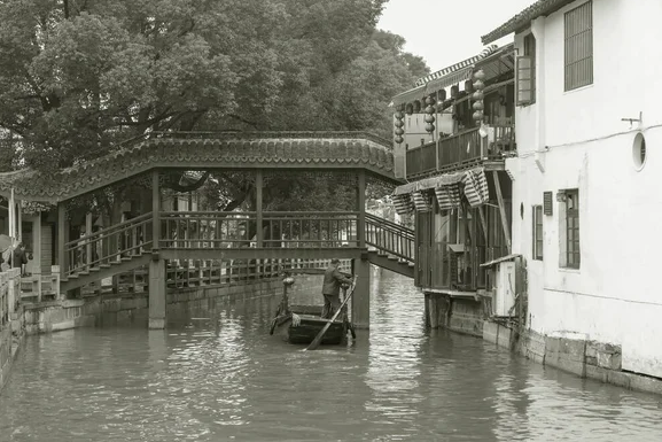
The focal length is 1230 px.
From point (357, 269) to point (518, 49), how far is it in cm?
904

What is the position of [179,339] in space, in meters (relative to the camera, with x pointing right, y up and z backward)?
(-3.77, -2.95, -30.74)

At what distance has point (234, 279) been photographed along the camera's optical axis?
49.6 meters

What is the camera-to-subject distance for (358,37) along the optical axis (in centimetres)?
4019

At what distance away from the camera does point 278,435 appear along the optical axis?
17.2 meters

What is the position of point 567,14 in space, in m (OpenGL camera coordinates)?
(4.38, 3.82, -22.82)

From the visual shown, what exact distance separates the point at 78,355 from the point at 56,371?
2785 mm

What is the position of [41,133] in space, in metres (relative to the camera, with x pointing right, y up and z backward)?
(-7.73, 2.33, -32.98)

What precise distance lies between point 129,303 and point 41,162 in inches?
289

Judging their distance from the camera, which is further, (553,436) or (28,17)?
(28,17)

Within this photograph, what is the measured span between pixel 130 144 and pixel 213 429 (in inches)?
670

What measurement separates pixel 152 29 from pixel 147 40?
0.92 m

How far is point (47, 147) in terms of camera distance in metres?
33.6

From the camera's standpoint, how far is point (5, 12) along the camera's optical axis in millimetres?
32264

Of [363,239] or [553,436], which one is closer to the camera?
[553,436]

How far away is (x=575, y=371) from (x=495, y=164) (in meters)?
5.75

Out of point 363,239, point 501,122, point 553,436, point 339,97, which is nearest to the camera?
point 553,436

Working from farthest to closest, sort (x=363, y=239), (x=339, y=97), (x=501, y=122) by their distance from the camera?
(x=339, y=97) → (x=363, y=239) → (x=501, y=122)

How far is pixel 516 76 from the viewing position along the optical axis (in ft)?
82.1

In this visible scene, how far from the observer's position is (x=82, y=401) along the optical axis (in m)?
20.3

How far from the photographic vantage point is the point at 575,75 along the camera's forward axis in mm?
22526

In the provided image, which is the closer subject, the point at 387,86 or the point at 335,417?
the point at 335,417

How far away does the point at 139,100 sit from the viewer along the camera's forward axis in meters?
31.4
